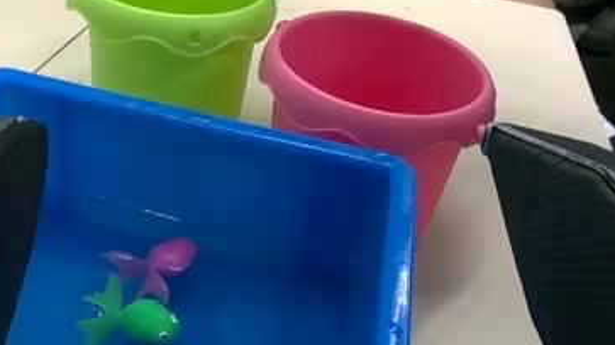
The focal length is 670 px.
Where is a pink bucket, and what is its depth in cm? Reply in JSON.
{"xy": [353, 76], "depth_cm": 38.3}
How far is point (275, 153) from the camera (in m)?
0.283
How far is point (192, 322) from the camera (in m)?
0.282
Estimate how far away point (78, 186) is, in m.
0.309
